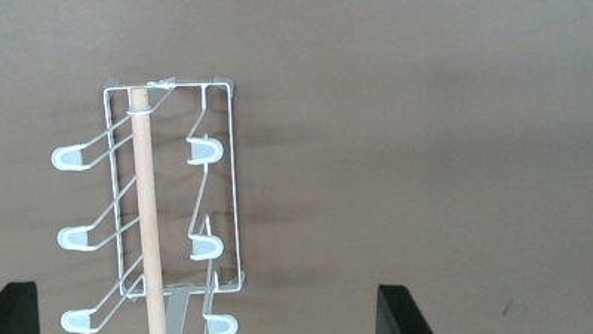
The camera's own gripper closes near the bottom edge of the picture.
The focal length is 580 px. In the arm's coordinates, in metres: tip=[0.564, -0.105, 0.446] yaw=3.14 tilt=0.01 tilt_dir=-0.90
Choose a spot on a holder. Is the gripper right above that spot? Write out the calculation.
Holder: at (153, 230)
Where the gripper would land: (236, 125)
Error right in the picture: about -0.062 m
Error up in the picture: about -0.059 m
Picture right, in the arm's axes = (cos(yaw), sin(yaw)) = (cos(3.14), sin(3.14)) = (-1.000, 0.002)
Picture up, in the arm's axes = (-sin(yaw), cos(yaw)) = (-0.002, -1.000)
Move = error right * picture right + error up * picture up = -0.062 * (-1.000, 0.002) + (-0.059) * (-0.002, -1.000) = (0.062, 0.059) m
New position = tip + move = (0.564, -0.105) + (0.062, 0.059) = (0.626, -0.046) m
Distance to move = sqrt(0.062^2 + 0.059^2) = 0.086 m
Lined up (within 0.02 m)? 0.086 >= 0.02, so no
